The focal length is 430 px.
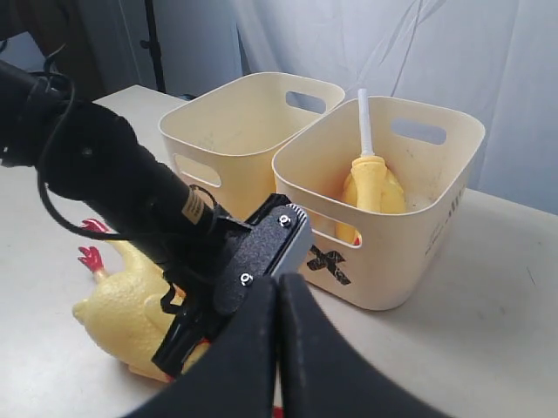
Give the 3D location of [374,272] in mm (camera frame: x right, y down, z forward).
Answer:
(94, 79, 417)

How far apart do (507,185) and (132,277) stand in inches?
24.54

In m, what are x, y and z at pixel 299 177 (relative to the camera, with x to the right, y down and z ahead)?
(0.026, -0.016, 0.518)

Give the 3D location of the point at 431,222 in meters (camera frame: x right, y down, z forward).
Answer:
(0.142, 0.029, 0.400)

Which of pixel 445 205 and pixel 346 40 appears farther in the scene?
pixel 346 40

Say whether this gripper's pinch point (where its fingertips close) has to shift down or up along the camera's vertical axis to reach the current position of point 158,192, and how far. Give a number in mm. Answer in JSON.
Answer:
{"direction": "up", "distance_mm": 31}

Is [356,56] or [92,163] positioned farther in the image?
[356,56]

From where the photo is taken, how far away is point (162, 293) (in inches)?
15.69

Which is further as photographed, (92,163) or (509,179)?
(509,179)

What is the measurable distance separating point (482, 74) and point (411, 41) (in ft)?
0.41

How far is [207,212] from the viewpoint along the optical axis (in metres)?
0.30

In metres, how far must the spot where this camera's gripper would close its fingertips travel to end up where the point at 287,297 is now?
0.02

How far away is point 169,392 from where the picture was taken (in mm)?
66

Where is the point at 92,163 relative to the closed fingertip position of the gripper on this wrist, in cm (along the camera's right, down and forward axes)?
(-10.5, -4.8, 12.7)

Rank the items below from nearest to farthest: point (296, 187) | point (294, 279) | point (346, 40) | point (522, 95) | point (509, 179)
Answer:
point (294, 279) < point (296, 187) < point (522, 95) < point (509, 179) < point (346, 40)

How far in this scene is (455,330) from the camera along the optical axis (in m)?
0.44

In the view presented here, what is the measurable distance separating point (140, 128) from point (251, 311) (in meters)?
0.83

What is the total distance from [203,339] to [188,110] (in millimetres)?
387

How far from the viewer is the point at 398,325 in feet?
1.46

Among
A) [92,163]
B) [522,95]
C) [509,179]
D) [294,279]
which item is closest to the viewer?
[294,279]

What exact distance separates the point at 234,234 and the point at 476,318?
0.30 meters

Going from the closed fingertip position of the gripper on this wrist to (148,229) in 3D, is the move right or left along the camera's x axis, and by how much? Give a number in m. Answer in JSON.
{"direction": "left", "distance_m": 0.081}

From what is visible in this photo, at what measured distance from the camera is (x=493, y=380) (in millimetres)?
390

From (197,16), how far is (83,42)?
0.89 m

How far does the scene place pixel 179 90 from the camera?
152.6cm

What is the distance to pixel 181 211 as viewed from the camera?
280 millimetres

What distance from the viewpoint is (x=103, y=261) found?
1.793ft
